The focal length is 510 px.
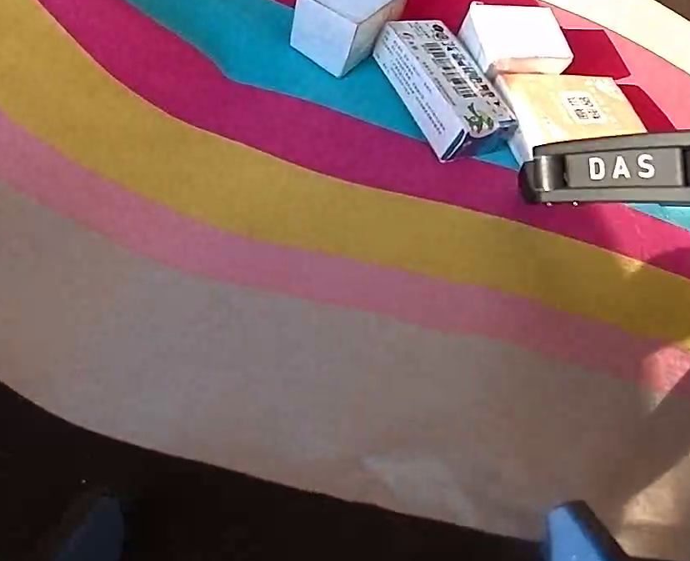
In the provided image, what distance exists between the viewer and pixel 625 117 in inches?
9.08

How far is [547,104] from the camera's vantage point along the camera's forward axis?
22.3cm

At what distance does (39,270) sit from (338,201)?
11.4cm

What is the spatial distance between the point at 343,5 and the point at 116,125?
115mm

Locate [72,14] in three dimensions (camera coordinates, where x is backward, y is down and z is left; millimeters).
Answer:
(-173, -118, 113)

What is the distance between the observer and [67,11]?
171 millimetres

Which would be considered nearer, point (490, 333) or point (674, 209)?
point (490, 333)

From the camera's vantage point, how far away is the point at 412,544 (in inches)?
4.38

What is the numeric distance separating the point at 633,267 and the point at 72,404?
21.6 centimetres

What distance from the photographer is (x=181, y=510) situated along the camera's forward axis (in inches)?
4.41

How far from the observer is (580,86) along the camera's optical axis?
233 mm

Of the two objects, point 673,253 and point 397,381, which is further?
point 673,253

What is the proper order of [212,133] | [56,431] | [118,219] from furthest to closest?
1. [212,133]
2. [118,219]
3. [56,431]

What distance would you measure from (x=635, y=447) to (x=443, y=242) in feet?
0.331

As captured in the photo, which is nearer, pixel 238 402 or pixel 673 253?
pixel 238 402

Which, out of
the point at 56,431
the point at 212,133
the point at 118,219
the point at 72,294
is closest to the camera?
the point at 56,431

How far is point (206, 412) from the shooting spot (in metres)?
0.132

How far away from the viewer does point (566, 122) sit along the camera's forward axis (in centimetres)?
22.0

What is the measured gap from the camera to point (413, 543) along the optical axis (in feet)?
0.366

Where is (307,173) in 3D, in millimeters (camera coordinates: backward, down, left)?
(-207, -44, 15)

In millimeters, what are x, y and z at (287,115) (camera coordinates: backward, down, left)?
(-224, -76, 26)

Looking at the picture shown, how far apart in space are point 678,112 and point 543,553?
28.7 cm

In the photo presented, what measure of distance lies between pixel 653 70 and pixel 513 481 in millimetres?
287
